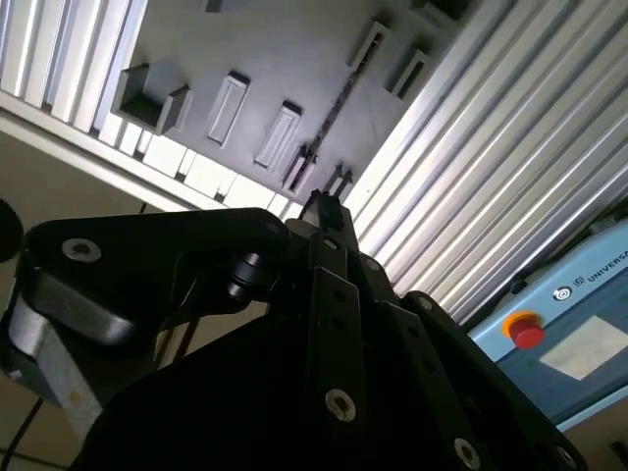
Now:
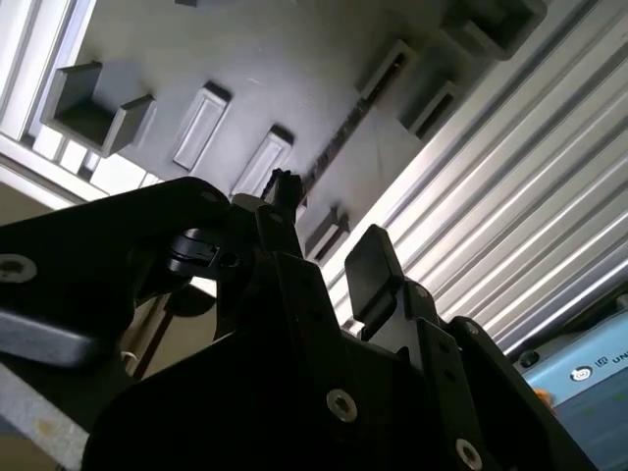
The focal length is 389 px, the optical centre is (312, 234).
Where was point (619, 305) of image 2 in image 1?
[591, 231]
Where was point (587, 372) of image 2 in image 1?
[567, 291]
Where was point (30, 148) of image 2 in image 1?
[97, 138]
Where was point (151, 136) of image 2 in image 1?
[189, 118]
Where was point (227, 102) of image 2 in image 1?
[247, 85]
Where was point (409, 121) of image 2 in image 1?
[391, 86]
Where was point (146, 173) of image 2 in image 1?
[187, 149]
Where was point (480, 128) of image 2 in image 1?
[453, 88]
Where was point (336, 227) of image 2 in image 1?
[341, 179]
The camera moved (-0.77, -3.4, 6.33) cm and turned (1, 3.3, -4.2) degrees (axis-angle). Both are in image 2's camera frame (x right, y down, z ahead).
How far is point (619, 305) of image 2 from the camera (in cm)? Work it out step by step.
Match in image 1: (591, 231)
Lens distortion: small
Without the rotation = (591, 231) rotated by (-1, -3.3, 4.2) degrees = (558, 257)
Shift in x = 558 - 619 = -61 px
Pixels from centre = 558 - 312 = 246 px
Depth = (focal length × move right - pixels from centre × move ahead) / shift = (389 × (-0.77) - 246 × 6.33) / (-61) = (-299.53 - 1557.18) / (-61) = -1856.71 / (-61) = 30.4 cm
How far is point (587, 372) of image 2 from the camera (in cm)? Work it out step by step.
Match in image 1: (567, 291)
Lens distortion: small
Without the rotation = (567, 291) rotated by (-1, -3.3, 4.2) degrees = (532, 313)
Shift in y = 313 - 372 = -59 px
Pixels from centre = 313 - 234 = 79 px
Depth = (focal length × move down - pixels from centre × move ahead) / shift = (389 × (-3.4) - 79 × 6.33) / (-59) = (-1322.6 - 500.07) / (-59) = -1822.67 / (-59) = 30.9 cm
